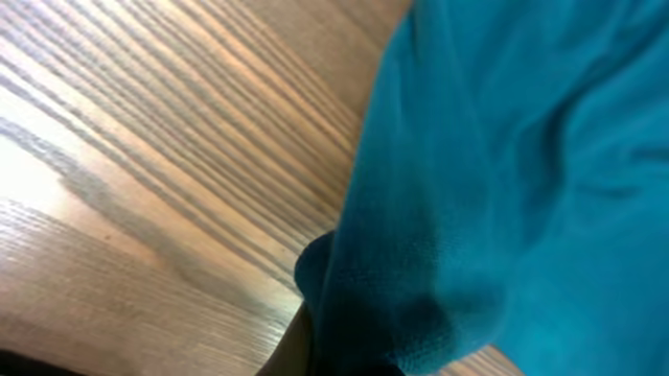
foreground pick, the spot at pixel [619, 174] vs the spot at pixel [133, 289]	the spot at pixel [133, 289]
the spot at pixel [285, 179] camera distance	0.21 m
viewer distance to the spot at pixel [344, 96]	0.21 m
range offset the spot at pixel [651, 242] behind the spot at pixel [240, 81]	0.09 m
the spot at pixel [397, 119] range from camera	0.20 m
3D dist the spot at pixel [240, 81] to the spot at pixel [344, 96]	0.06 m
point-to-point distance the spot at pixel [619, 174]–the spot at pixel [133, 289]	0.34 m
